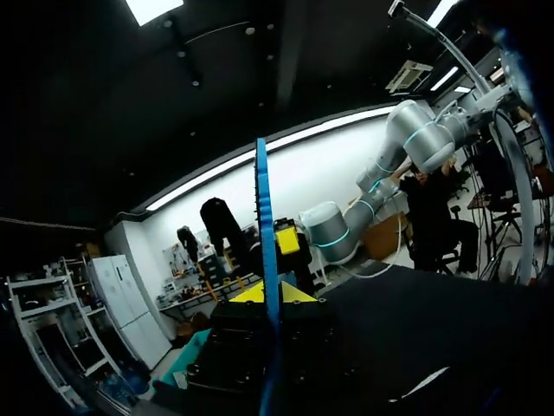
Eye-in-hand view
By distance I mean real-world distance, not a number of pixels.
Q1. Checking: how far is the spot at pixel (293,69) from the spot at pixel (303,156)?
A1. 170 centimetres

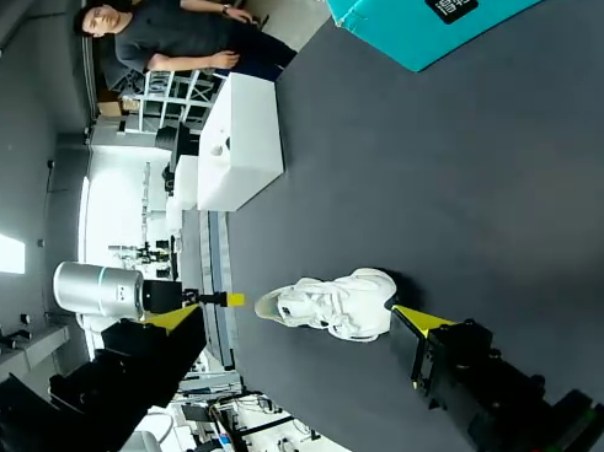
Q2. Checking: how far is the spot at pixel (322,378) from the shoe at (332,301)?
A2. 26 centimetres

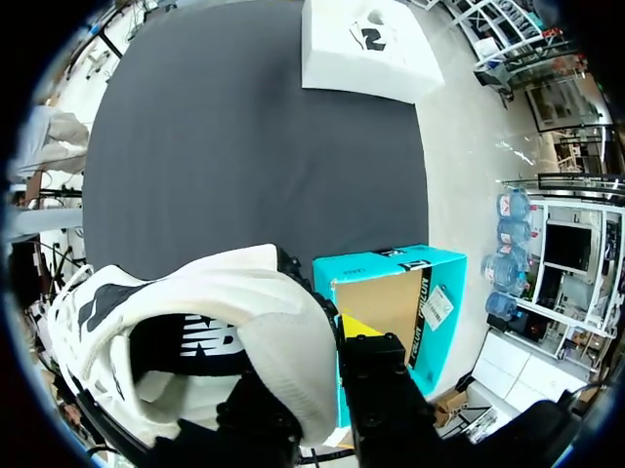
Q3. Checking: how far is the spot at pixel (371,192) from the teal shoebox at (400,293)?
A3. 26 centimetres

